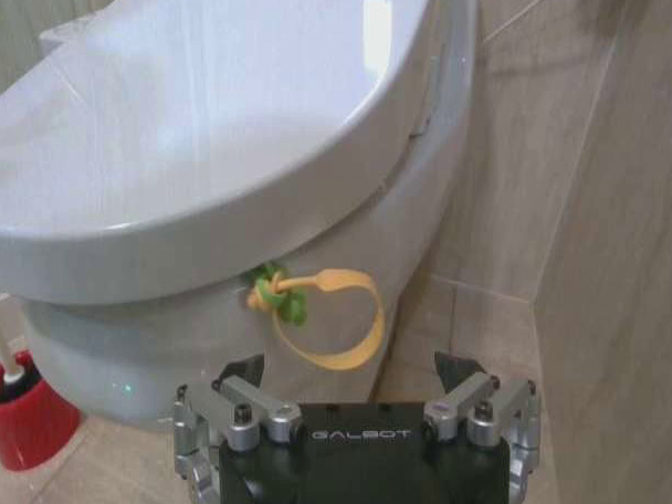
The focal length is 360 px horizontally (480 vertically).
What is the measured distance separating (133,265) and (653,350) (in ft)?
1.711

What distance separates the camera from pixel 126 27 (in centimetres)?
37.7

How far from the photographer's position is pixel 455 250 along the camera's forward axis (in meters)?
0.909

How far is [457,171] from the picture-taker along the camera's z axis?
59.8 centimetres

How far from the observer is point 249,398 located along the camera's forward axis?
143 millimetres

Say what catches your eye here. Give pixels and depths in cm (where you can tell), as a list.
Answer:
- yellow band (337, 318)
- toilet brush (13, 396): 57.9 cm

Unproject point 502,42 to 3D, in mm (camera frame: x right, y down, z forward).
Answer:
(339, -321, 726)

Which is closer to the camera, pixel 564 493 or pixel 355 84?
pixel 355 84

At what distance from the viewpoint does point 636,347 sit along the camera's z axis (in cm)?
43.1

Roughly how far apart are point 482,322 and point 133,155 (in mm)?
785

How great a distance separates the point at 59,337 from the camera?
9.95 inches

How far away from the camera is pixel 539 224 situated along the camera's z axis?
807mm

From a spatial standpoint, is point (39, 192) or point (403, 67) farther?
point (403, 67)

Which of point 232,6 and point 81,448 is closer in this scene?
point 232,6

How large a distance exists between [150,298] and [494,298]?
84.2 centimetres

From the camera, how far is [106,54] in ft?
1.136

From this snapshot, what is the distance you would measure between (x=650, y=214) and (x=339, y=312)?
428 mm

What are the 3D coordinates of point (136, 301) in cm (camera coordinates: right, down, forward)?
(-12.6, 2.3, 22.5)
